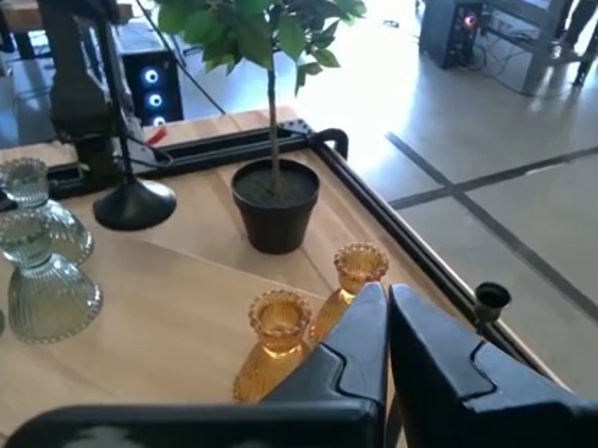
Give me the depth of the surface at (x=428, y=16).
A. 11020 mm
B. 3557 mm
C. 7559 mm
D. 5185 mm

B. 3557 mm

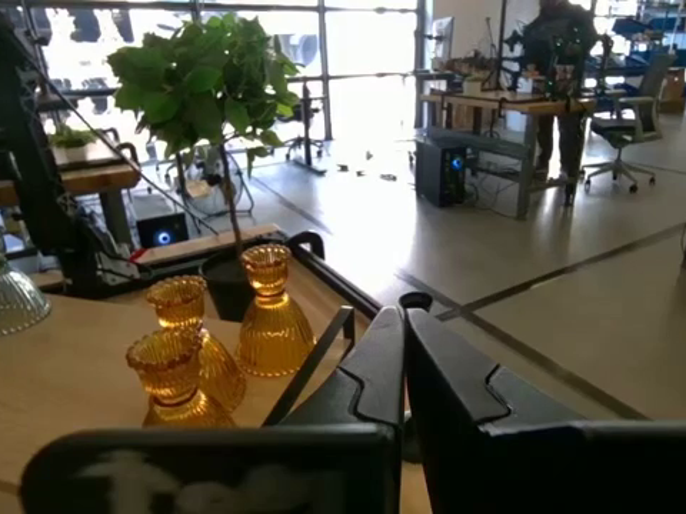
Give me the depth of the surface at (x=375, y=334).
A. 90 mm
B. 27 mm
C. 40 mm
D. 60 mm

A. 90 mm

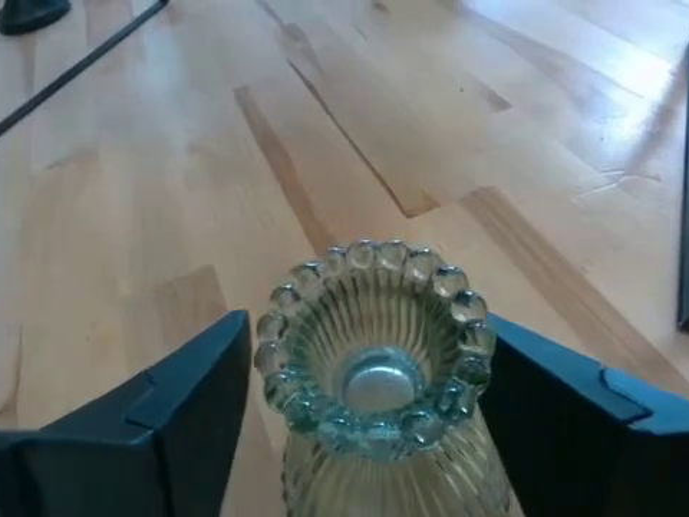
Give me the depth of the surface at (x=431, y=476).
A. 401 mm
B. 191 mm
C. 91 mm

C. 91 mm

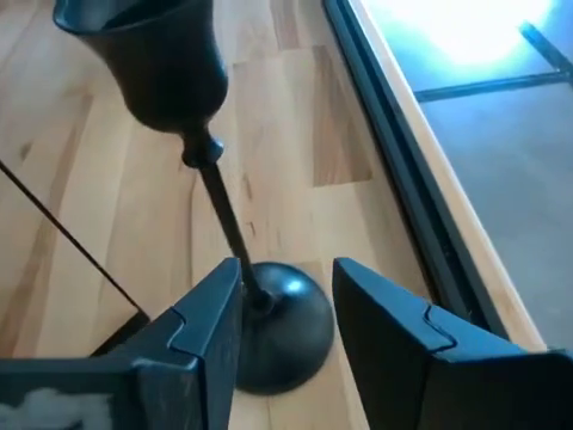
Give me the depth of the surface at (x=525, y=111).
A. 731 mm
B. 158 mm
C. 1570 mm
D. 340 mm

C. 1570 mm

